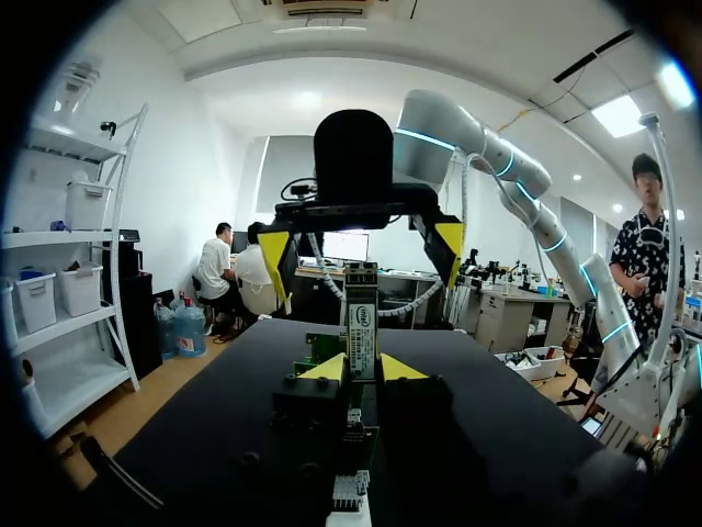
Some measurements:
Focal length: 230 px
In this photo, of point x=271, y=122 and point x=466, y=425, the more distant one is point x=271, y=122.
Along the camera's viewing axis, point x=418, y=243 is 9.9 feet out.
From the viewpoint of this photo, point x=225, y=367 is 1.2 feet away.
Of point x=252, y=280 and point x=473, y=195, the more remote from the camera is point x=473, y=195.
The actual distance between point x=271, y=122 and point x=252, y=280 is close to 7.1 feet.
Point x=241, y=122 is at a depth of 7.9 feet.
